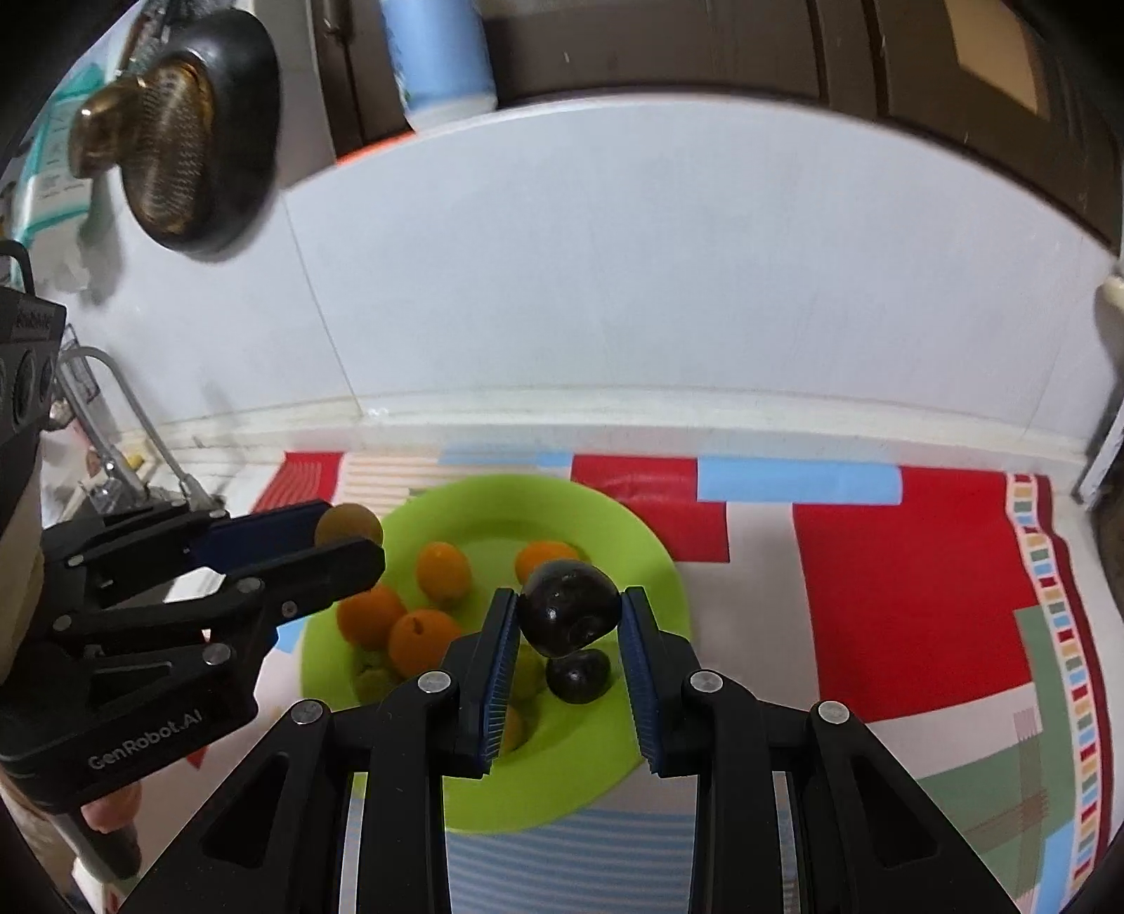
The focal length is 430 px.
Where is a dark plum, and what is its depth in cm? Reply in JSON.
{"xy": [567, 604], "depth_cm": 10.4}
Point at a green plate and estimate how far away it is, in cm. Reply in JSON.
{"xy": [579, 750], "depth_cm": 16.5}
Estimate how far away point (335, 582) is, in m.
0.112
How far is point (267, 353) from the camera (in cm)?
30.9
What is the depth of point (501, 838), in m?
0.146
